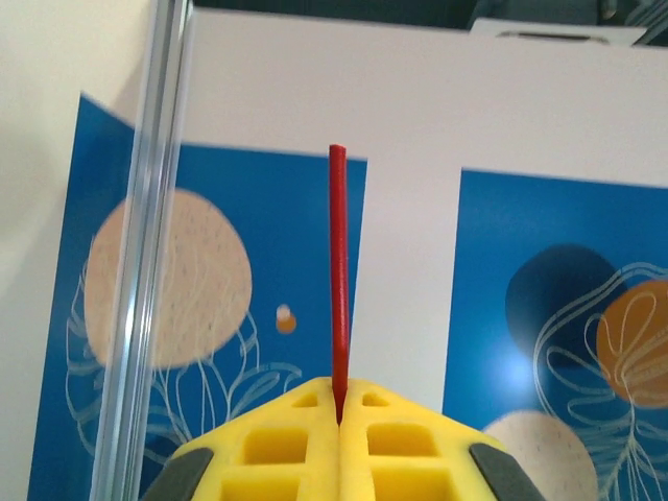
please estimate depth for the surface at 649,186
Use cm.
52.8 cm
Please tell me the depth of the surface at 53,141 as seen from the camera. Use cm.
37.3 cm
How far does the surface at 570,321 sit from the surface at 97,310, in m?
0.572 m
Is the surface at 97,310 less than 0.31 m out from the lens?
no
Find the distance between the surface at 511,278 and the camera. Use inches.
20.7 in
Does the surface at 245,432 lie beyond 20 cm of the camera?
no
